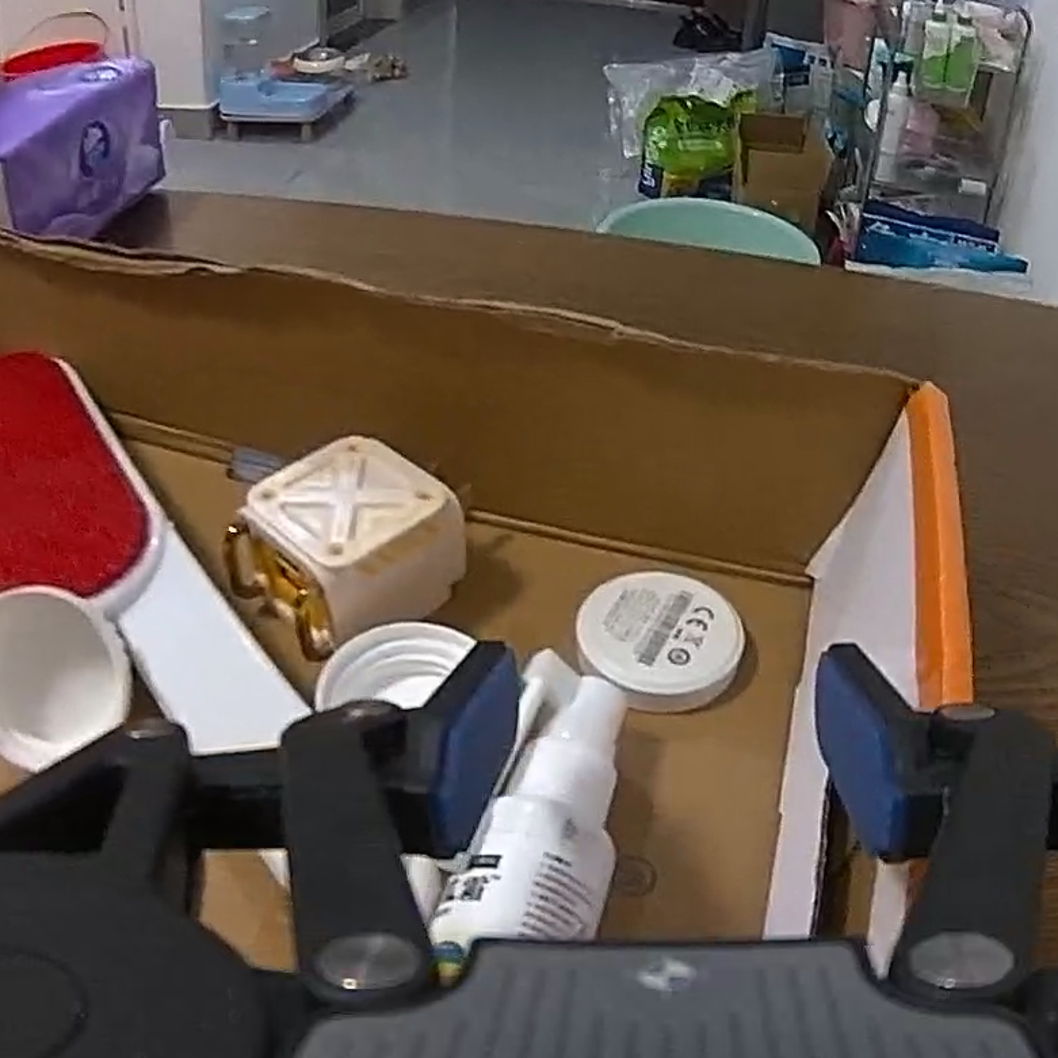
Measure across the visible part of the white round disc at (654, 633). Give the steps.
True span ≈ 4.1 cm
Opposite edges: (593, 590), (728, 686)
Span in pixels = √((728 − 593)² + (686 − 590)²) = 166 px
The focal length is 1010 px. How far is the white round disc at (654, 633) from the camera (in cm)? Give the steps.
Depth = focal length × true span ÷ span in pixels = 1010 × 4.1 ÷ 166 = 24.9 cm
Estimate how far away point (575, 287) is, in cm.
40.5
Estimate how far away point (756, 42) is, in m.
2.874
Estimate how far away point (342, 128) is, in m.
2.678
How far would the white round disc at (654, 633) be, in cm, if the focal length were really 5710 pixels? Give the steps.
Depth = focal length × true span ÷ span in pixels = 5710 × 4.1 ÷ 166 = 141.0 cm
